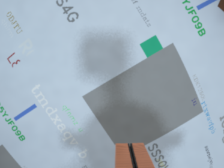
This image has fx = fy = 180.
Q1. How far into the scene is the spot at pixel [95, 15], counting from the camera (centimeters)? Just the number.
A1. 16.9

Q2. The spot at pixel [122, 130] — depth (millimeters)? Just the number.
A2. 197

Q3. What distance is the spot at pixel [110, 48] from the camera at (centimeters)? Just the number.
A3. 17.6

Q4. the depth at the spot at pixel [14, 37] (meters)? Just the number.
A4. 0.171

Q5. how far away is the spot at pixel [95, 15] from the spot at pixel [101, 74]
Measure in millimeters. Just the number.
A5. 59

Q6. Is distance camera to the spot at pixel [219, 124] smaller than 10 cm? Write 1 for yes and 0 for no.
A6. 0

